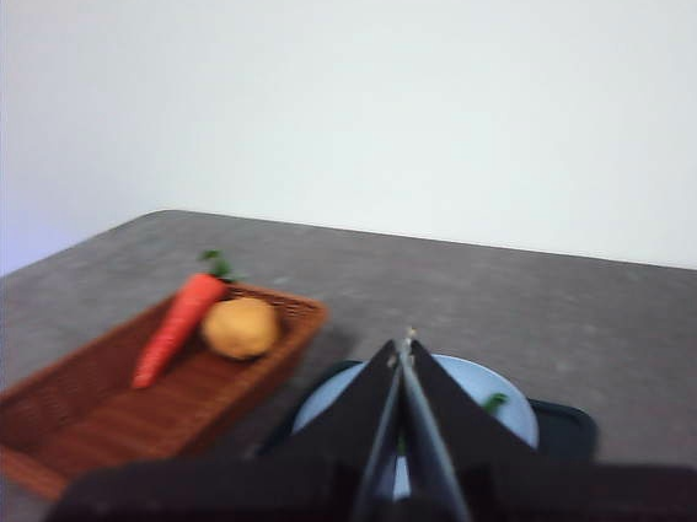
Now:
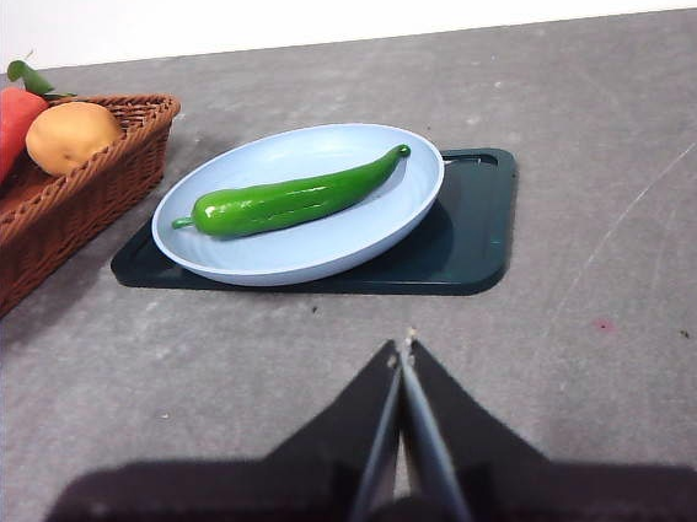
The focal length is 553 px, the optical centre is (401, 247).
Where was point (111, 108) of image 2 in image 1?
[272, 303]
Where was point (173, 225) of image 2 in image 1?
hidden
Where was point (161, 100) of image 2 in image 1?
[312, 306]
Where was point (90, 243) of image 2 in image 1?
[237, 422]
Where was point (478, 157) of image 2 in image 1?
[563, 415]
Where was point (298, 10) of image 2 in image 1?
[424, 213]
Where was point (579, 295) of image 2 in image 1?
out of view
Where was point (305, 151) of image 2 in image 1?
hidden
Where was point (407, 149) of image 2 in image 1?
[503, 398]
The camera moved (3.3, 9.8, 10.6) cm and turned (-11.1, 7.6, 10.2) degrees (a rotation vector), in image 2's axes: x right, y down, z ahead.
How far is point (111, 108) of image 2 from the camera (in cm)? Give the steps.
Same point in image 1: (272, 303)
Lens distortion: small
Without the rotation = (272, 303) rotated by (11.1, -7.6, -10.2) degrees = (196, 226)
Disparity in y = 226 - 108 = 118 px
Pixels from centre = 226 - 247 = -21 px
Depth = (focal length * move down - pixels from centre * move ahead) / disparity = (553 * 9.8 - (-21) * 10.6) / 118 = (5419.4 - (-222.6)) / 118 = 5642 / 118 = 47.8 cm
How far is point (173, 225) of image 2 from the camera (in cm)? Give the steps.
Same point in image 1: hidden, so can't triangulate
Estimated depth ~ 37.9 cm
